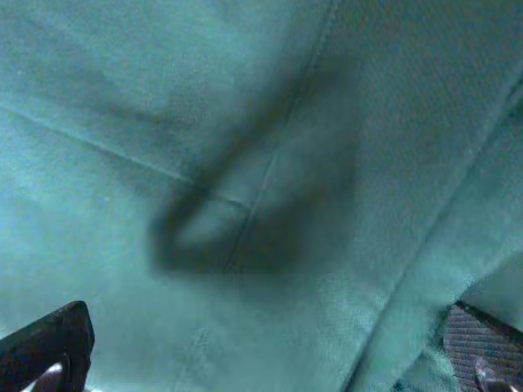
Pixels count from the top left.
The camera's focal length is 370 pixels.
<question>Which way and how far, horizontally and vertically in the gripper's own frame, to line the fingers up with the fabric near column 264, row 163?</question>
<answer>Left: 0.003 metres, then up: 0.035 metres.</answer>
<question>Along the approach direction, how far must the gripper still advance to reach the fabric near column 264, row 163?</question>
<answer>Approximately 0.021 metres.</answer>
